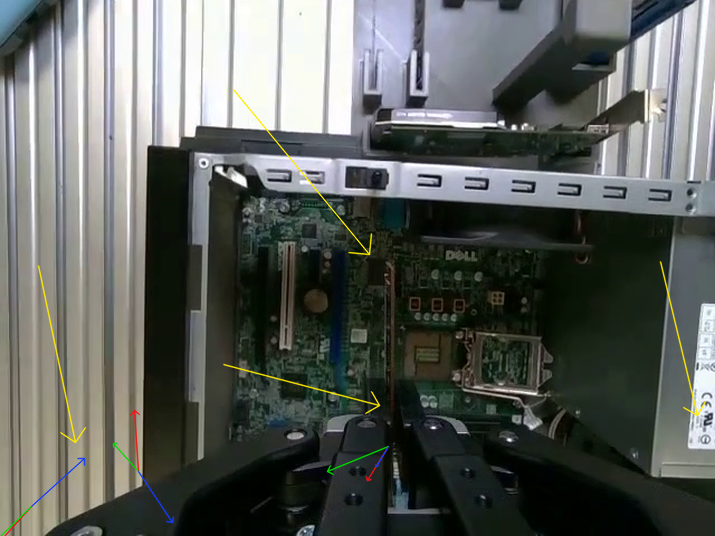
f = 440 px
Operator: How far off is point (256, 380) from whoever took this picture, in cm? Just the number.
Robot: 37
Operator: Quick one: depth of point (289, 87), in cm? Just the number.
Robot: 36
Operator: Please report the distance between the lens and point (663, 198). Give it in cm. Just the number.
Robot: 21
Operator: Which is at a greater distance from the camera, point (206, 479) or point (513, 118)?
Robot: point (513, 118)
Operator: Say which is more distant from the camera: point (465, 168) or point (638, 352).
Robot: point (638, 352)
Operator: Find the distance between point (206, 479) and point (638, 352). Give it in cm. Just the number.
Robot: 25
